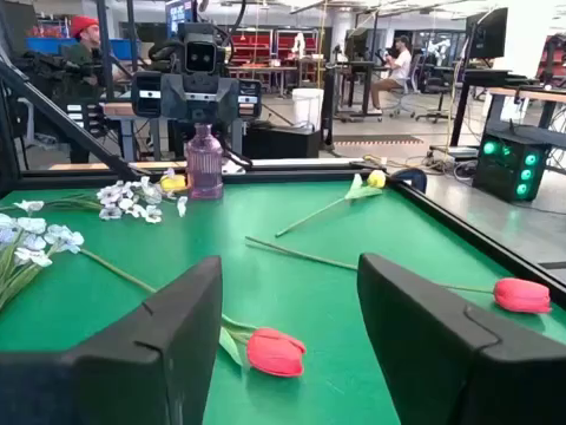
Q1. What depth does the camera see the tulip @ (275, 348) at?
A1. about 29.8cm

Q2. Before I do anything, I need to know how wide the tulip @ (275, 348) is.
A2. about 3.2cm

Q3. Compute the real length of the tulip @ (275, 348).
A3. about 4.6cm

